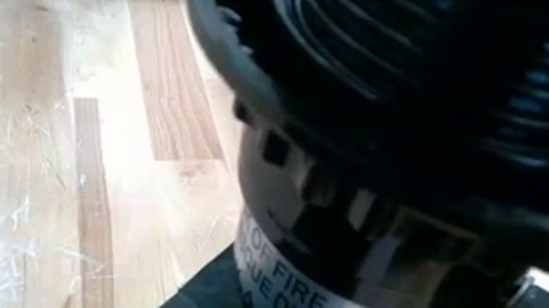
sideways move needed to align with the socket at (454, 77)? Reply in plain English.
With respect to the gripper tips, the lateral displacement of the socket at (454, 77) is 0.006 m right.
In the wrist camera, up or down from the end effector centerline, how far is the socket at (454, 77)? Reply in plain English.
Seen from the wrist camera, the socket at (454, 77) sits off the gripper axis vertically, at 0.046 m up.
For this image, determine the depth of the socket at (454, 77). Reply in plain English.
The socket at (454, 77) lies at roughly 0.051 m from the camera.
